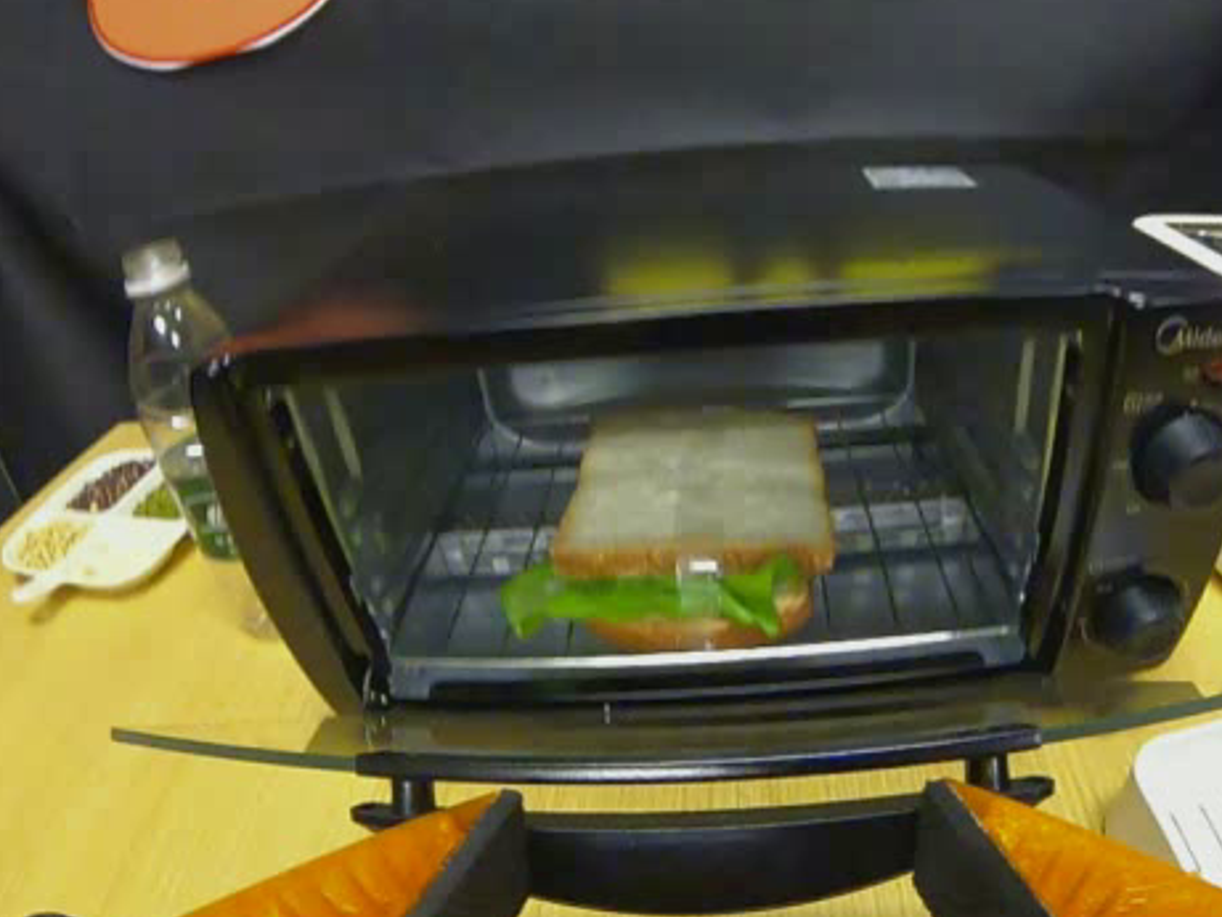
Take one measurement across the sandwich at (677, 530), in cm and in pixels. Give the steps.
Physical size ≈ 9.8 cm
Endpoints: (557, 530), (833, 530)
Apparent size = 833 - 557 = 276 px
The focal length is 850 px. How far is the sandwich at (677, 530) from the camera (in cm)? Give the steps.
Distance = focal length · physical size / apparent size = 850 · 9.8 / 276 = 30.2 cm
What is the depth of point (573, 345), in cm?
21.9
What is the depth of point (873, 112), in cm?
57.5
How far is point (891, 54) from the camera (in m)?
0.556
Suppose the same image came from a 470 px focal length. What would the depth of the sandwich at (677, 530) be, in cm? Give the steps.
Distance = focal length · physical size / apparent size = 470 · 9.8 / 276 = 16.7 cm
